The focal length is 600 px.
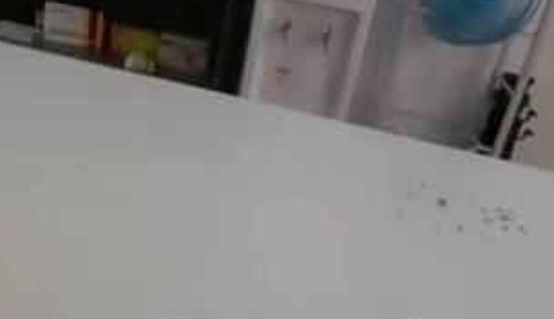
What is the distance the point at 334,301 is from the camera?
1.190ft

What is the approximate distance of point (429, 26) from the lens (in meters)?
1.535

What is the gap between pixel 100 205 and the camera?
40.9 centimetres

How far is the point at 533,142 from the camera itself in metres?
1.942

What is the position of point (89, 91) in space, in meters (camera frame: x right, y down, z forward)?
(-0.187, -0.067, 0.601)

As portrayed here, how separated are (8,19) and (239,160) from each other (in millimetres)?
1714

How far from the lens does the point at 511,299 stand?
1.323 ft

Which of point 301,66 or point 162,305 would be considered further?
point 301,66

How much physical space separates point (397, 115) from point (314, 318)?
1636 millimetres

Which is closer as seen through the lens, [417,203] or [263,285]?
[263,285]

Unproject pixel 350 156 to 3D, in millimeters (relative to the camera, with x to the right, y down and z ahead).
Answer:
(71, -2, 583)

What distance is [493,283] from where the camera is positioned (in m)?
0.418

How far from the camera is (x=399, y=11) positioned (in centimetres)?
178.8

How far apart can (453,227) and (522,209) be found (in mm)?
103

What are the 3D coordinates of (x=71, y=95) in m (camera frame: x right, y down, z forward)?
(-0.199, -0.061, 0.582)

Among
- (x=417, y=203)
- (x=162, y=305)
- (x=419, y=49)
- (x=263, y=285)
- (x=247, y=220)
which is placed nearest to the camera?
(x=162, y=305)

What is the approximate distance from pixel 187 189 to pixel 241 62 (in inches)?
51.50

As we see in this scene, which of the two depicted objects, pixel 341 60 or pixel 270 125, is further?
pixel 341 60

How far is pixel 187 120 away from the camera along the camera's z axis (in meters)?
0.582

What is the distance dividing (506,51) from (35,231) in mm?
1698

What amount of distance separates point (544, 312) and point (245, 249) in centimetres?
20.5

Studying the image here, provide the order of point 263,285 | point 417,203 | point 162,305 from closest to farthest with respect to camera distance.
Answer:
point 162,305
point 263,285
point 417,203

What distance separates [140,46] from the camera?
1.843 meters
